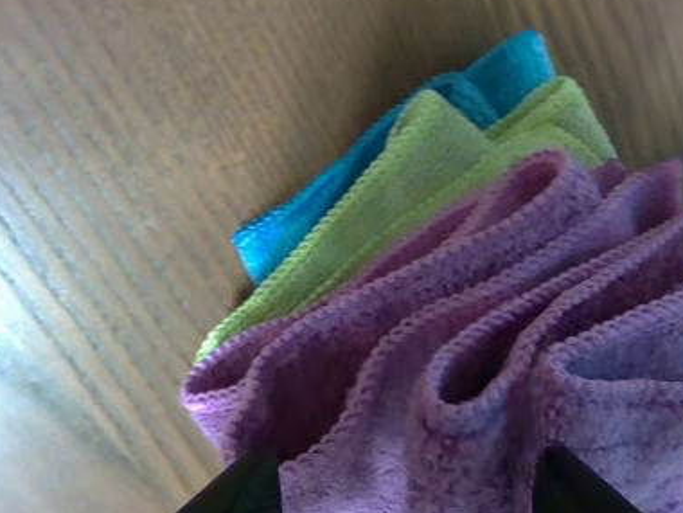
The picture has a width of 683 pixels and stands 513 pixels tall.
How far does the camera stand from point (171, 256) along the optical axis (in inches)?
7.14

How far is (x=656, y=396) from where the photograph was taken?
106 mm

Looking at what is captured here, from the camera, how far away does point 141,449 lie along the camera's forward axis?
0.185 m

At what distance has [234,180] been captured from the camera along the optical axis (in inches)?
7.26

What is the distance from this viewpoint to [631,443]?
107 millimetres

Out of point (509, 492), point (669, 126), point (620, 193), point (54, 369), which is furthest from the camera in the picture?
point (669, 126)

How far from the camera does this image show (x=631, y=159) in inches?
9.21

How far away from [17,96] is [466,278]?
12.9cm

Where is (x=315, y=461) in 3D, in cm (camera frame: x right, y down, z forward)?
(-0.5, 4.0, 11.5)

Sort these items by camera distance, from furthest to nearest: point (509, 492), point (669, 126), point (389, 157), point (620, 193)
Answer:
point (669, 126), point (389, 157), point (620, 193), point (509, 492)

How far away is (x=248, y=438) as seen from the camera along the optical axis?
118 mm

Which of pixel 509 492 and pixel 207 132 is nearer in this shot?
pixel 509 492

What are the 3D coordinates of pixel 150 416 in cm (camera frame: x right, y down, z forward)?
(-5.9, 5.0, 18.5)

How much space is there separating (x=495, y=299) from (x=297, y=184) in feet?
0.299

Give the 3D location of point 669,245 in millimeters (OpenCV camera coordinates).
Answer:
(71, -2, 121)

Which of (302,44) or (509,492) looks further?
(302,44)

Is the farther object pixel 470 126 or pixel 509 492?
pixel 470 126

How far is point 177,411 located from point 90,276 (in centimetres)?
4.9

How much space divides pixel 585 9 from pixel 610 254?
140 millimetres

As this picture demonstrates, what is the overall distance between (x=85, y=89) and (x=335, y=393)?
0.366 ft

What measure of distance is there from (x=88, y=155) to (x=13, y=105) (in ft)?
0.071

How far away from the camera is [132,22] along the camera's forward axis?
170 millimetres

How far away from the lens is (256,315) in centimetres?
15.5
